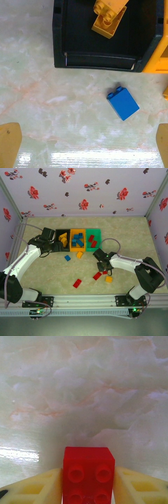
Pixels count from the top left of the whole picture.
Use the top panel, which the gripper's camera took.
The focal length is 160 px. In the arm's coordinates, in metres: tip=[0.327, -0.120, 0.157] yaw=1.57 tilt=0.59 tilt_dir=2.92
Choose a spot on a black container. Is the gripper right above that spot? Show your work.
Black container: at (78, 36)
Going straight down, the gripper lands at: (75, 98)
Offset right in the image ~ 0.003 m
Offset up in the image ~ 0.092 m
Image right, in the arm's axes = (cos(yaw), sin(yaw)) = (cos(1.57), sin(1.57)) = (0.001, 1.000)
Image up, in the arm's axes = (-sin(yaw), cos(yaw)) = (-1.000, 0.001)
Move = offset right * image right + offset up * image up = 0.003 * (0.001, 1.000) + 0.092 * (-1.000, 0.001) = (-0.092, 0.003) m
Goal = tip + move = (0.327, -0.120) + (-0.092, 0.003) = (0.235, -0.117) m
Length of the move = sqrt((-0.092)**2 + 0.003**2) = 0.092 m
Lined up (within 0.02 m)? 0.092 >= 0.02, so no
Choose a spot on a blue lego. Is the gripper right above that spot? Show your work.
Blue lego: at (122, 102)
Going straight down, the gripper lands at: (75, 98)
Offset right in the image ~ 0.069 m
Offset up in the image ~ -0.006 m
Image right, in the arm's axes = (cos(yaw), sin(yaw)) = (cos(1.57), sin(1.57)) = (0.001, 1.000)
Image up, in the arm's axes = (-sin(yaw), cos(yaw)) = (-1.000, 0.001)
Move = offset right * image right + offset up * image up = 0.069 * (0.001, 1.000) + (-0.006) * (-1.000, 0.001) = (0.006, 0.069) m
Goal = tip + move = (0.327, -0.120) + (0.006, 0.069) = (0.333, -0.051) m
Length of the move = sqrt(0.006**2 + 0.069**2) = 0.069 m
Lined up (within 0.02 m)? 0.069 >= 0.02, so no
